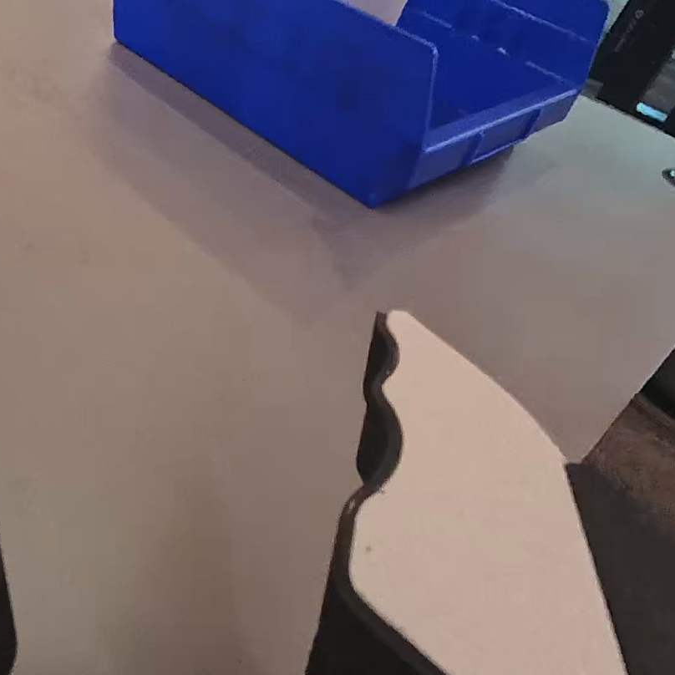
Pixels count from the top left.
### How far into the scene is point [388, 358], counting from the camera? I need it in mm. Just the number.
116

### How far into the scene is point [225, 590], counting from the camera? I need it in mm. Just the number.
222

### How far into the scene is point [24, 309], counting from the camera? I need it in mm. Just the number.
280

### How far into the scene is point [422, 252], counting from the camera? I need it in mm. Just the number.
413

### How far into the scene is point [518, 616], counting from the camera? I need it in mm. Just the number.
74

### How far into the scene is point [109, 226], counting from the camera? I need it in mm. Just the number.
342

